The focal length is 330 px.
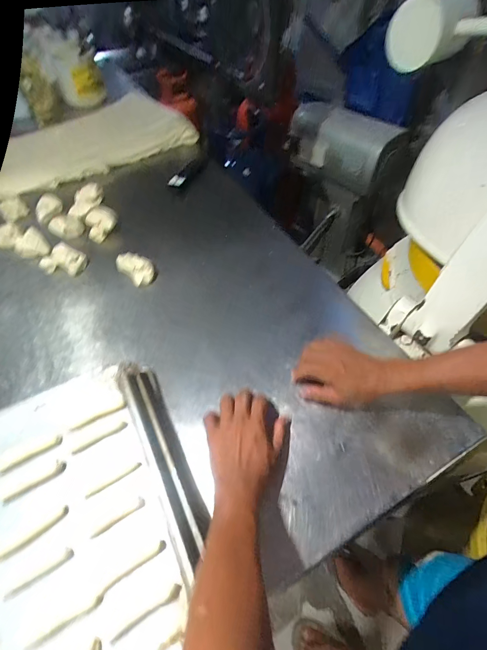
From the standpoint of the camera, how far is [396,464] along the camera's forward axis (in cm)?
46.3

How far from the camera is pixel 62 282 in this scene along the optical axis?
0.672 metres

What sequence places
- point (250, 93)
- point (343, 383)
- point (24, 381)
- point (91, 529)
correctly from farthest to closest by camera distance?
point (250, 93), point (24, 381), point (343, 383), point (91, 529)

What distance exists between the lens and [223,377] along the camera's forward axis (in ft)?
1.794

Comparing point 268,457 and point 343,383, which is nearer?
point 268,457

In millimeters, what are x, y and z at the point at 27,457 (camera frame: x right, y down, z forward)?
(-272, 167, 411)

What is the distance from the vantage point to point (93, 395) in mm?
456

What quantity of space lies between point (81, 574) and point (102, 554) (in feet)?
0.079

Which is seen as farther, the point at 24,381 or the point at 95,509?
the point at 24,381

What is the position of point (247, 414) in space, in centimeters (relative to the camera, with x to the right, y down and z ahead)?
(0.6, 12.2, 44.8)

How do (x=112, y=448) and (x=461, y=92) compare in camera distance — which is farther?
(x=461, y=92)

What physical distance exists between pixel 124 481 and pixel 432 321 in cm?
50.2

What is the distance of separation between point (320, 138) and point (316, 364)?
0.941 metres

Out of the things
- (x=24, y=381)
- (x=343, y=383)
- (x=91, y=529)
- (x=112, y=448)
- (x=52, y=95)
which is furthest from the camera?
(x=52, y=95)

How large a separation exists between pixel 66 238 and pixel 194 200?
31.7 cm

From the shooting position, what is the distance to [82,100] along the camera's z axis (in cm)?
116.5

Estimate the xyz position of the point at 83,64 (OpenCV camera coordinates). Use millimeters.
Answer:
(-539, -877, 1101)

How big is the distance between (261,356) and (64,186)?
72.5 cm

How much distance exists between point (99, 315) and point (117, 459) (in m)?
0.315

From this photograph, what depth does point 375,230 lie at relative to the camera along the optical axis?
140.0cm

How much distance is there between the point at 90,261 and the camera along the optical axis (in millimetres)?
704

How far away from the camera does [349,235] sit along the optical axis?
55.07 inches

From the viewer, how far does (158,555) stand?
34.5cm
